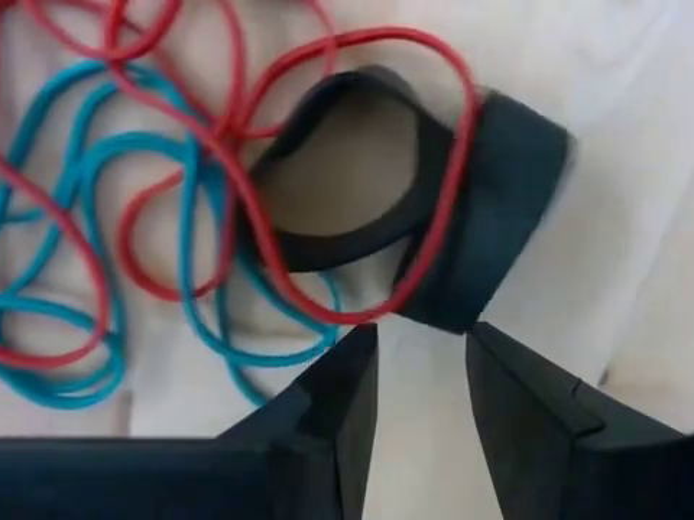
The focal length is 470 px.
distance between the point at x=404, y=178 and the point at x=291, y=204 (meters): 0.03
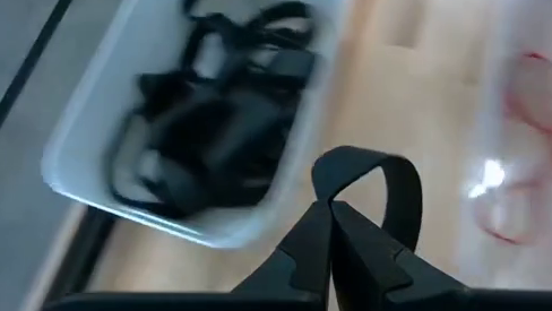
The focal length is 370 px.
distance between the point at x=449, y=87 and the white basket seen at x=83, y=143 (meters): 0.26
